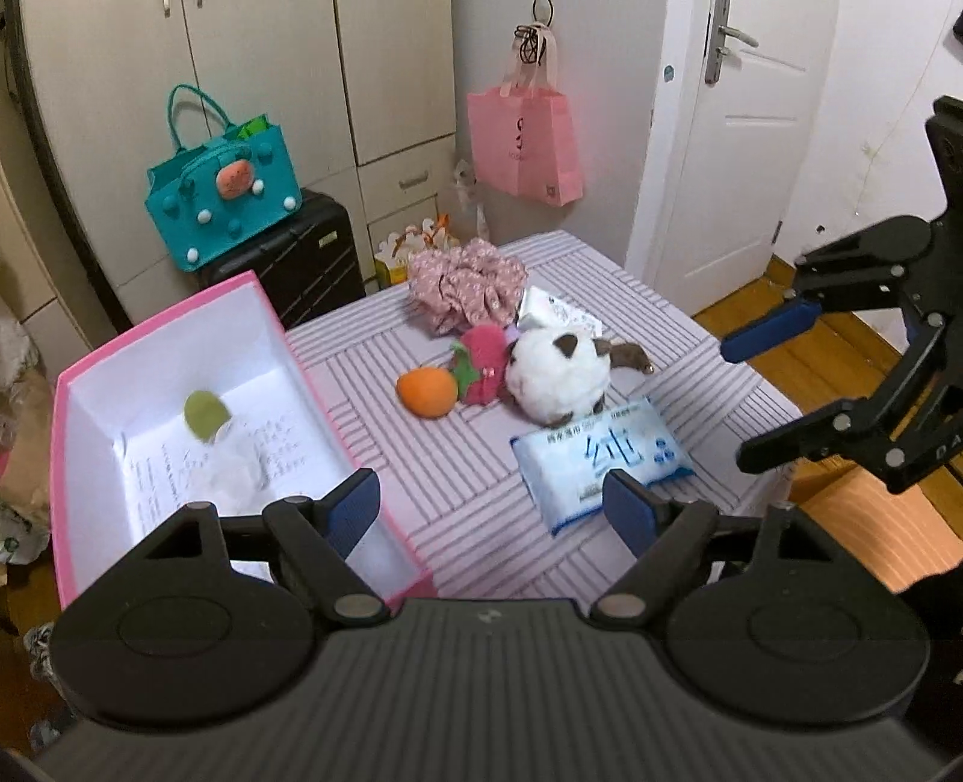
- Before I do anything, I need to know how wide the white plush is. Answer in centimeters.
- 8.0 centimetres
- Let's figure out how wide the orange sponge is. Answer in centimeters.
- 4.5 centimetres
